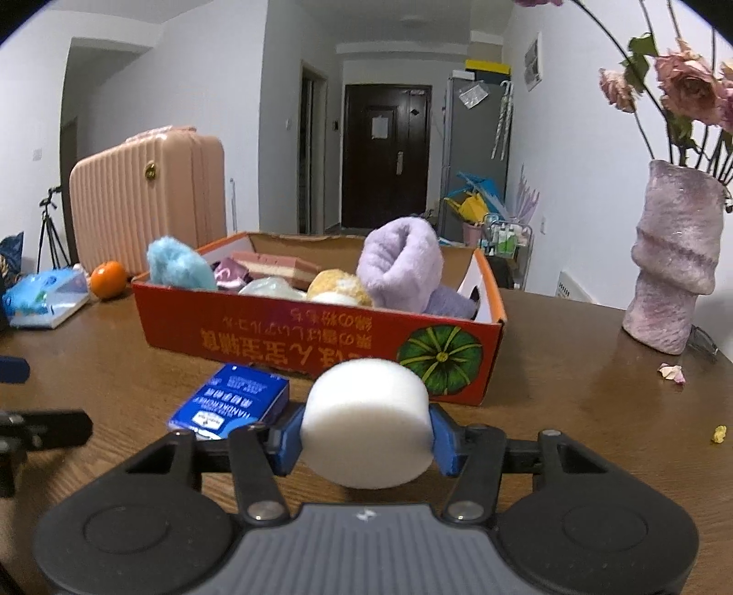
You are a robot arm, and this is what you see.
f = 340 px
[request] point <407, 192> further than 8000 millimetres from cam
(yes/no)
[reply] no
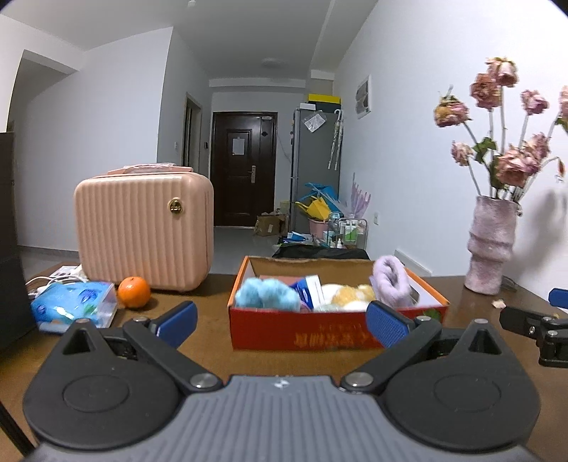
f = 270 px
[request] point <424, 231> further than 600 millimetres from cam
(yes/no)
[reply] yes
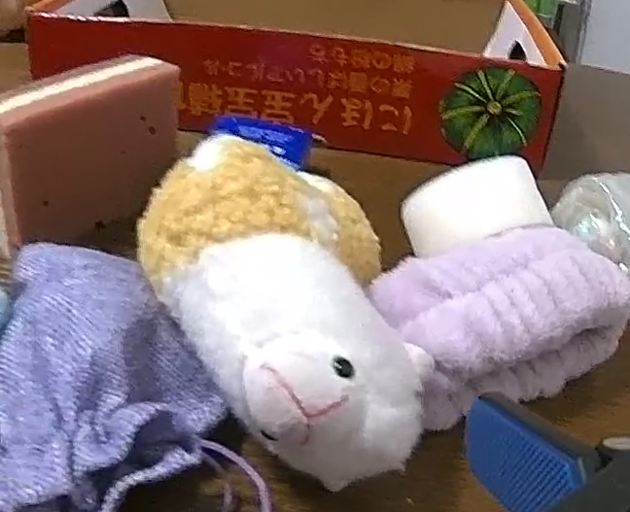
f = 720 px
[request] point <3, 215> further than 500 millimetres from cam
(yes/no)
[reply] no
